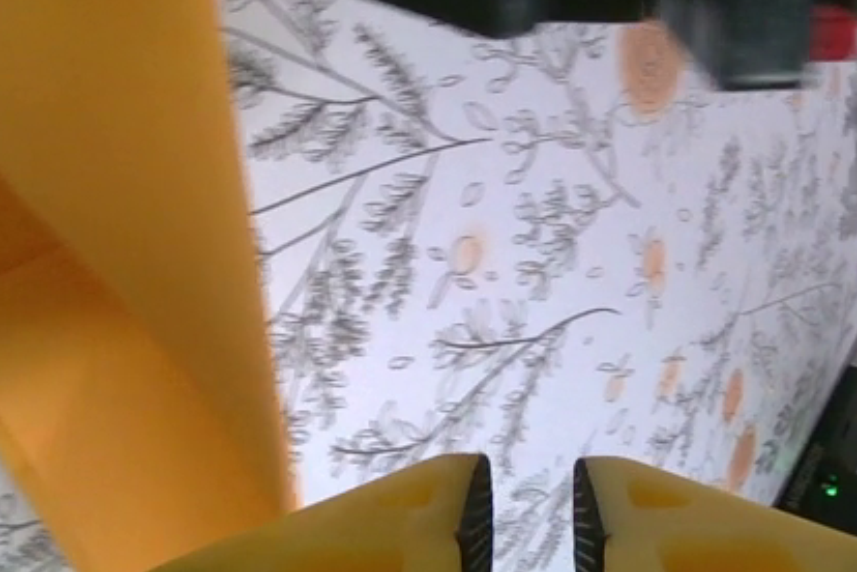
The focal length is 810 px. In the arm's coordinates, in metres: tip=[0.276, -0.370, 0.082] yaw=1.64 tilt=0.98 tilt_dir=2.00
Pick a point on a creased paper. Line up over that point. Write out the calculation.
Creased paper: at (56, 214)
Where the gripper would land: (222, 380)
Offset right in the picture ≈ -0.022 m
Offset up in the picture ≈ 0.030 m
Picture right, in the arm's axes = (cos(yaw), sin(yaw)) = (cos(1.64), sin(1.64)) = (-0.069, 0.998)
Picture up, in the arm's axes = (-sin(yaw), cos(yaw)) = (-0.998, -0.069)
Move = offset right · picture right + offset up · picture up = -0.022 · (-0.069, 0.998) + 0.030 · (-0.998, -0.069) = (-0.028, -0.024) m
New position = tip + move = (0.276, -0.370) + (-0.028, -0.024) = (0.248, -0.394) m
Length of the move = √((-0.028)² + (-0.024)²) = 0.037 m
Lined up before the move (within 0.02 m)? 0.037 ≥ 0.02, so no
